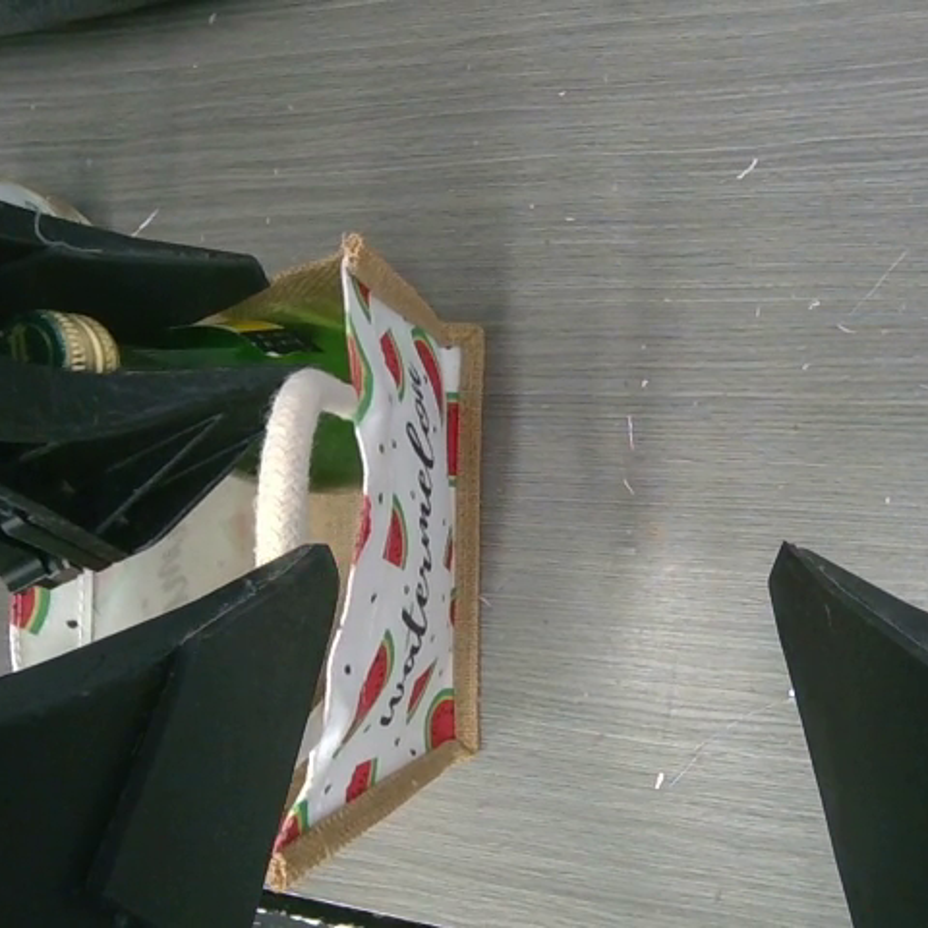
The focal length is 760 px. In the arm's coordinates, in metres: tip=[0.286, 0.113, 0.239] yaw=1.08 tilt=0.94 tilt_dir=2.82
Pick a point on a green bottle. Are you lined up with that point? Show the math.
Green bottle: pixel (58, 339)
Spot straight below the gripper: (669, 531)
Error right in the image ≈ -0.135 m
Error up in the image ≈ 0.056 m
Image right, in the arm's axes = (cos(yaw), sin(yaw)) = (cos(1.08), sin(1.08)) = (0.471, 0.882)
Image up, in the arm's axes = (-sin(yaw), cos(yaw)) = (-0.882, 0.471)
Move = error right × image right + error up × image up = -0.135 × (0.471, 0.882) + 0.056 × (-0.882, 0.471) = (-0.113, -0.093) m
Target = tip + move = (0.286, 0.113) + (-0.113, -0.093) = (0.173, 0.020) m
Distance to move = √((-0.113)² + (-0.093)²) = 0.146 m
Lined up (within 0.02 m)? 0.146 ≥ 0.02, so no
